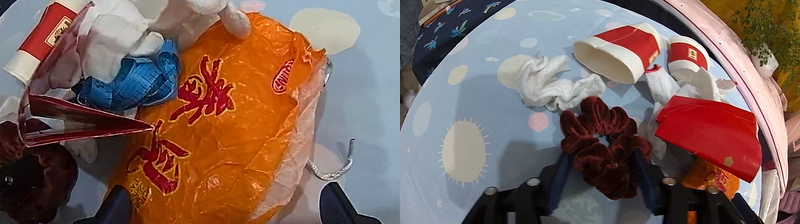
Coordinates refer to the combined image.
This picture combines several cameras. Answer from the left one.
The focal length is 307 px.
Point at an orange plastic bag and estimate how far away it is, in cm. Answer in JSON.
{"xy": [224, 154], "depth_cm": 11.6}
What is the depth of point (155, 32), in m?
0.147
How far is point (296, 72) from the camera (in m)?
0.134
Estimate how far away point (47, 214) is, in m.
0.154
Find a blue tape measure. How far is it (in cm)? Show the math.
Position in the image: (136, 81)
Endpoints: (120, 63), (140, 108)
Size in the image = sqrt((140 - 120)^2 + (108 - 63)^2) = 49 px
Real size: about 2.3 cm
Depth = focal length * real size / size in the image = 307 * 2.3 / 49 = 14.4 cm
